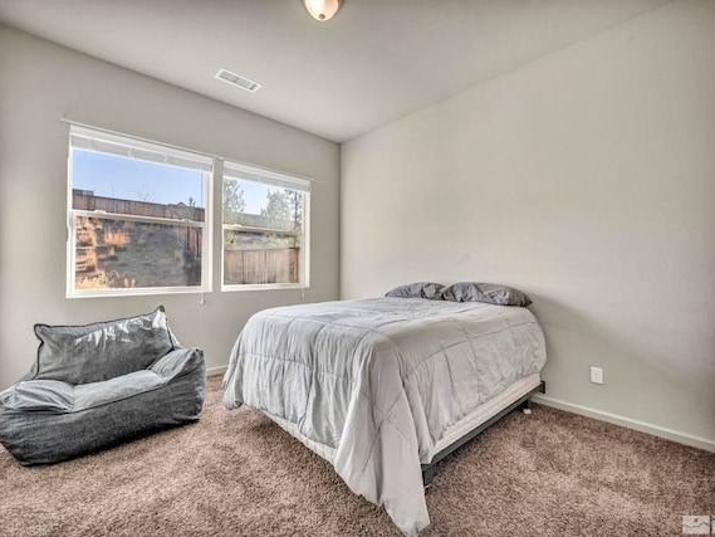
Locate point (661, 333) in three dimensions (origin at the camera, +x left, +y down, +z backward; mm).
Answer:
(-1954, 421, -2164)

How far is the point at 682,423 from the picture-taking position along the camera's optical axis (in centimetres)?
209

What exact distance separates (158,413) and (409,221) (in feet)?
9.12

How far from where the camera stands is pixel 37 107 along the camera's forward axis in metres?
2.47

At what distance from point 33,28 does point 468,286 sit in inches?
148

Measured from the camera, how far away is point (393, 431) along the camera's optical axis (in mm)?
1349

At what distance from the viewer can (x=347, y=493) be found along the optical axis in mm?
1571

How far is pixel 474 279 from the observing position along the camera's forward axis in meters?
3.09

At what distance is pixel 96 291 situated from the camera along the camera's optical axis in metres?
2.75

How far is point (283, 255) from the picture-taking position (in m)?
4.02

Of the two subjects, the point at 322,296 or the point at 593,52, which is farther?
the point at 322,296

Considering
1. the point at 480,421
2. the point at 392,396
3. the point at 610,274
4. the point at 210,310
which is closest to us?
the point at 392,396

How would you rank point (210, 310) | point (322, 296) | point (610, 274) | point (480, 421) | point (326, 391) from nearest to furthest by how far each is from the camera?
1. point (326, 391)
2. point (480, 421)
3. point (610, 274)
4. point (210, 310)
5. point (322, 296)

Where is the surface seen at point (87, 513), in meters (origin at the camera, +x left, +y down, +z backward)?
(1.16, 1.06, -1.45)

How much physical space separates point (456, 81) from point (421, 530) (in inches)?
128

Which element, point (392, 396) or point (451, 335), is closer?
point (392, 396)

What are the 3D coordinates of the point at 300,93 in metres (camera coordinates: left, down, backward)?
(0.54, -1.67, -3.22)

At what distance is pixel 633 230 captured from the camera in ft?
7.42

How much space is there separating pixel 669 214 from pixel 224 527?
2.98m

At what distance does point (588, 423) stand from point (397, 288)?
181cm

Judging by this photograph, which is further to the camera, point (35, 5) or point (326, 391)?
point (35, 5)

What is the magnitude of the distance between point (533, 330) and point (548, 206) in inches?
38.5

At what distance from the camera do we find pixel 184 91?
316 centimetres
